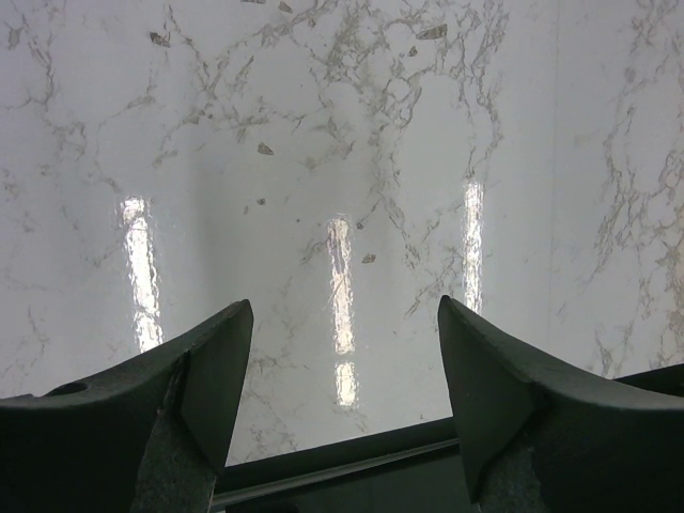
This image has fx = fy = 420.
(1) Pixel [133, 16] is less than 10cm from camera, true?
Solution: no
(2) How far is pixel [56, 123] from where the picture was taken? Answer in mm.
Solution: 233mm
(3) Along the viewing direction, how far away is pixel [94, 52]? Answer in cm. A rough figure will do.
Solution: 23cm
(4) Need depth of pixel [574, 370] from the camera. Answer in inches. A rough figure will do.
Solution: 3in
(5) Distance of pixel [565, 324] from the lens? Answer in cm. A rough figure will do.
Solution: 37cm
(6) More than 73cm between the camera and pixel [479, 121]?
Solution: no
